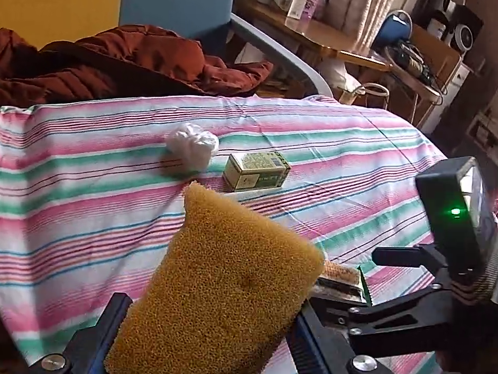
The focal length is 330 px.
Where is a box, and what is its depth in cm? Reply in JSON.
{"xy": [254, 169], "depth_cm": 34.5}
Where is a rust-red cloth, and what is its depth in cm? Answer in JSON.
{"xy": [128, 61], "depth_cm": 48.8}
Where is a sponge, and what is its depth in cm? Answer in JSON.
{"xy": [233, 278], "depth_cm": 10.1}
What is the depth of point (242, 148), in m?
0.41
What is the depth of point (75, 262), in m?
0.25
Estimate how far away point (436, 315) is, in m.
0.15
